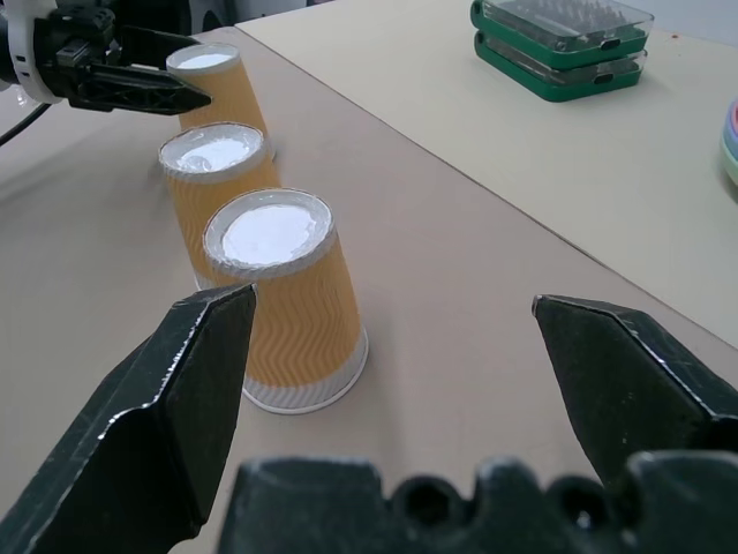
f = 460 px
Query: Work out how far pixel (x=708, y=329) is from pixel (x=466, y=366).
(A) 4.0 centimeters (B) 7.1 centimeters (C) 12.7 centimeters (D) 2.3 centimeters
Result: C
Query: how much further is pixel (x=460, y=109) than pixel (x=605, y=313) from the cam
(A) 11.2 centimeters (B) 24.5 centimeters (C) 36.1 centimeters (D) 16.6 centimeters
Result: C
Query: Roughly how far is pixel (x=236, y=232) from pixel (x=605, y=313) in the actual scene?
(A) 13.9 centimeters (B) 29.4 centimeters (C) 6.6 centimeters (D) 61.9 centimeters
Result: A
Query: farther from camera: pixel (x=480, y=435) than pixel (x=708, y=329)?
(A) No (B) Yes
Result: A
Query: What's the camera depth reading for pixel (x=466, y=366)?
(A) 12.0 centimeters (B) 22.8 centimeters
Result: B
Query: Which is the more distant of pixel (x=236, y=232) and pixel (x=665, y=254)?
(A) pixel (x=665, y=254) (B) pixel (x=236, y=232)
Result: A
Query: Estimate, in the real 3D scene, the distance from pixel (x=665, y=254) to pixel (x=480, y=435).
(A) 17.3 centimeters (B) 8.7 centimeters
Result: A
